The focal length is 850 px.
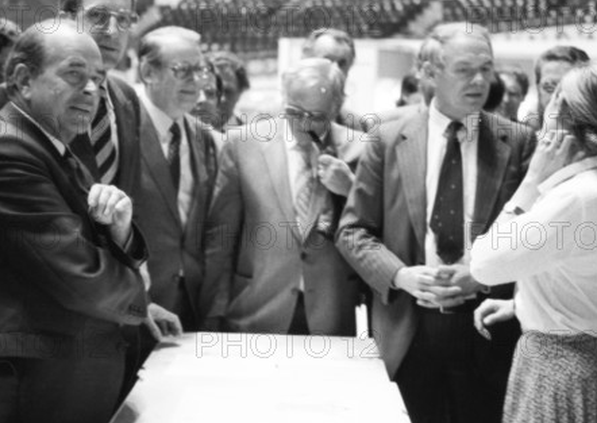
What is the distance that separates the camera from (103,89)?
2379mm

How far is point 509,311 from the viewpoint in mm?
2235

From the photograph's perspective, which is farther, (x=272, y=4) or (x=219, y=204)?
(x=272, y=4)

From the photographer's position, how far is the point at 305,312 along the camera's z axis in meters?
2.64

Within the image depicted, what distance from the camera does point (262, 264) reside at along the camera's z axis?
267 centimetres

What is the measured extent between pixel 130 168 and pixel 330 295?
722 mm

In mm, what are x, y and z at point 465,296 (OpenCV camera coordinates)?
(461, 235, 2356)

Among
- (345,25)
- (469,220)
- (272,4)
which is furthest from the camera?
(272,4)

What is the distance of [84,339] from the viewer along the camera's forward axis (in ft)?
5.87

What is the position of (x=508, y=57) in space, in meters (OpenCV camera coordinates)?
(1.97, -1.44, 7.91)

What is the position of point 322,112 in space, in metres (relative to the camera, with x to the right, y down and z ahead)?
(0.07, -0.30, 2.60)

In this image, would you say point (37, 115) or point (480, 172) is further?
point (480, 172)

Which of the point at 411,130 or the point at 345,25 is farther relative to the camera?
the point at 345,25

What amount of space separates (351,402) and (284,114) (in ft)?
3.74

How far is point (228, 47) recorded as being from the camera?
14.8 meters

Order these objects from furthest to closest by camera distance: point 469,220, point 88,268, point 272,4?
point 272,4 → point 469,220 → point 88,268

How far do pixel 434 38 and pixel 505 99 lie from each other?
160cm

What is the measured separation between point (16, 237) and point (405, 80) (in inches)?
161

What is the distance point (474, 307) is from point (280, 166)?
2.41 feet

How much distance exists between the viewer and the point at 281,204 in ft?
8.70

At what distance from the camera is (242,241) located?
2.73m

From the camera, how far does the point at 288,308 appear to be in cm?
263

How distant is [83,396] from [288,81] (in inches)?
46.7
